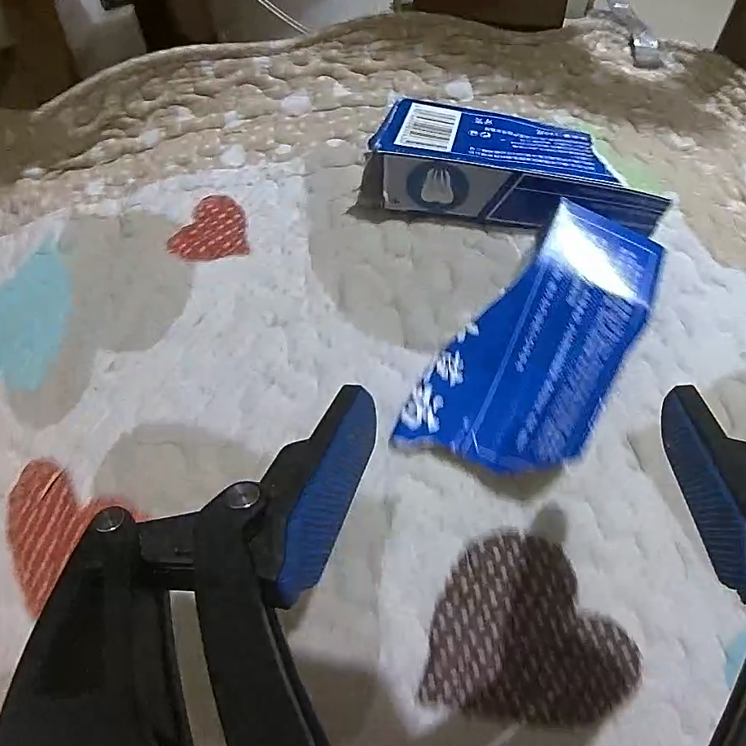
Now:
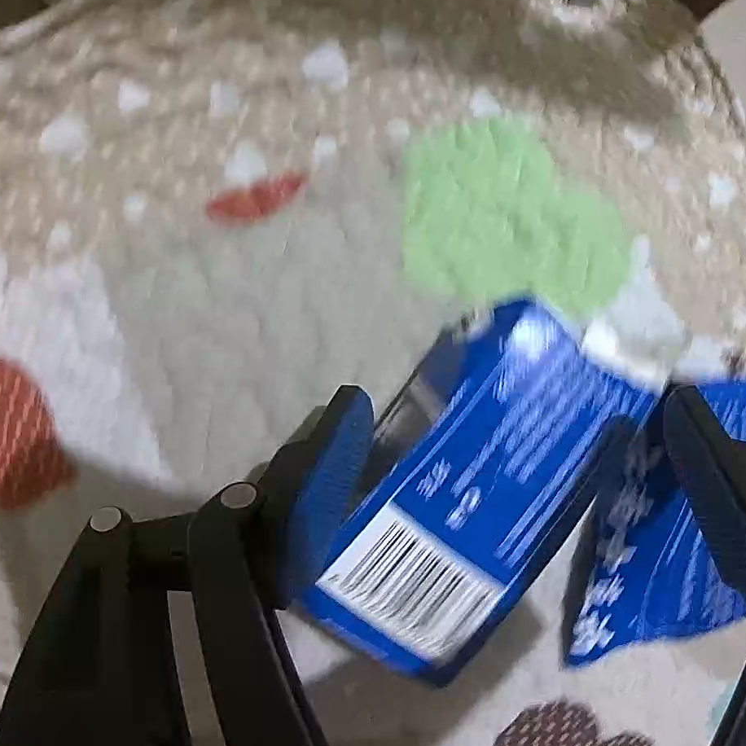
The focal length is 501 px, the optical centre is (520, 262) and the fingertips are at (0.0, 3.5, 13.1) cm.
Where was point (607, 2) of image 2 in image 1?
[670, 64]
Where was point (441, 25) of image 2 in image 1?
[533, 70]
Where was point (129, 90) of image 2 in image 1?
[340, 87]
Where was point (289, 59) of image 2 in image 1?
[437, 83]
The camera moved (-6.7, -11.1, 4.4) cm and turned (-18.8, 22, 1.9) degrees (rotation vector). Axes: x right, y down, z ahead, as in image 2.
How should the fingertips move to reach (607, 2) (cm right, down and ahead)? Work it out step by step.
In image 1: (670, 64)
Lens distortion: noticeable, but triangulation still works here
With the camera's turn undone = (670, 64) rotated by (18.8, -22, -1.9) degrees = (471, -153)
Parallax in y = -153 - 2 = -155 px
Pixels from centre = -153 - 262 = -415 px
Depth = (focal length * move down - pixels from centre * move ahead) / parallax = (501 * (-11.1) - (-415) * 4.4) / (-155) = (-5561.1 - (-1826)) / (-155) = -3735.1 / (-155) = 24.1 cm
Right of the camera: about 4.7 cm
Down from the camera: about -14.0 cm
Offset = (right, down, depth) - fingertips = (4.7, -14.0, 24.1) - (0.0, 3.5, 13.1) = (4.7, -17.5, 11.0) cm
Between the fingers? no
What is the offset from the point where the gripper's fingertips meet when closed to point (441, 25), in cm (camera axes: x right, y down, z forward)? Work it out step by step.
In image 1: (533, 70)
Lens distortion: noticeable, but triangulation still works here
With the camera's turn undone = (533, 70) rotated by (18.8, -22, -1.9) degrees = (298, -181)
Parallax in y = -181 - 25 = -206 px
Pixels from centre = -181 - 262 = -443 px
Depth = (focal length * move down - pixels from centre * move ahead) / parallax = (501 * (-11.1) - (-443) * 4.4) / (-206) = (-5561.1 - (-1949.2)) / (-206) = -3611.9 / (-206) = 17.5 cm
Right of the camera: about -3.0 cm
Down from the camera: about -9.1 cm
Offset = (right, down, depth) - fingertips = (-3.0, -9.1, 17.5) - (0.0, 3.5, 13.1) = (-3.0, -12.6, 4.4) cm
Between the fingers? no
